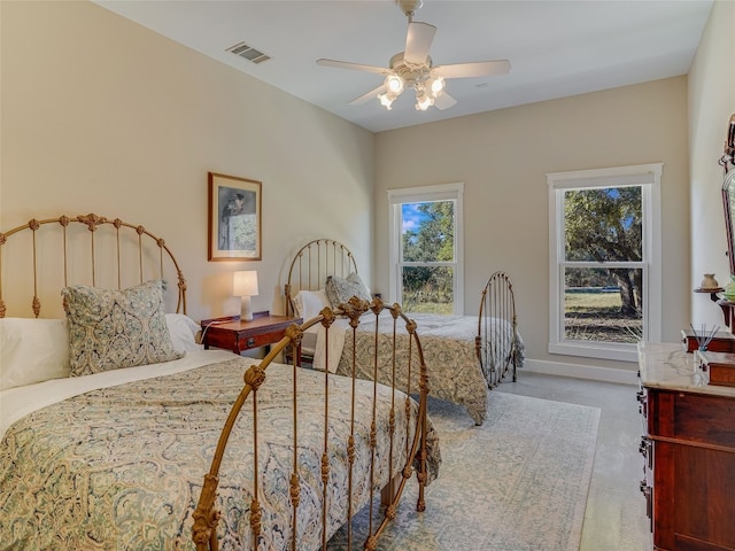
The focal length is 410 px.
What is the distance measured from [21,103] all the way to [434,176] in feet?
13.5

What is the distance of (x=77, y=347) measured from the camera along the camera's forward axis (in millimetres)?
2205

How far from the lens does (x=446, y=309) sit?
5367mm

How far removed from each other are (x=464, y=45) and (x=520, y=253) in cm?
238

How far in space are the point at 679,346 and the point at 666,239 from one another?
230cm

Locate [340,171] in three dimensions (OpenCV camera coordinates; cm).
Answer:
(-34, -130, 516)

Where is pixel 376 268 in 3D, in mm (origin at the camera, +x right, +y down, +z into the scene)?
(121, -105, 5809)

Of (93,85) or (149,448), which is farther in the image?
(93,85)

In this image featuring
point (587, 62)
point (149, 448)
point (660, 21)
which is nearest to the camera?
point (149, 448)

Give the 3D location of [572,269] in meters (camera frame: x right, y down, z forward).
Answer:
(2.29, -0.07, 4.62)

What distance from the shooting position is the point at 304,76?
3.93 m

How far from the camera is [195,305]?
3.47 m

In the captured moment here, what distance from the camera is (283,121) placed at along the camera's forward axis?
430 centimetres

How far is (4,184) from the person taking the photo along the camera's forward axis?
7.86 feet

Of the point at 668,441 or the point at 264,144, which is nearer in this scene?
the point at 668,441

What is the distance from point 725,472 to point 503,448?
1481 mm

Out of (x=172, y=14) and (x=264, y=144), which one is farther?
(x=264, y=144)

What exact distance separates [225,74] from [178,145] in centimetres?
86

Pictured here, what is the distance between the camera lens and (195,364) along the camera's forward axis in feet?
8.16

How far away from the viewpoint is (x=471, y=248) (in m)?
5.12

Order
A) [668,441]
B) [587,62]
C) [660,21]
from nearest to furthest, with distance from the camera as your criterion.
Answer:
[668,441], [660,21], [587,62]

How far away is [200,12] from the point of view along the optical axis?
290 centimetres

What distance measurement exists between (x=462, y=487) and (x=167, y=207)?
114 inches
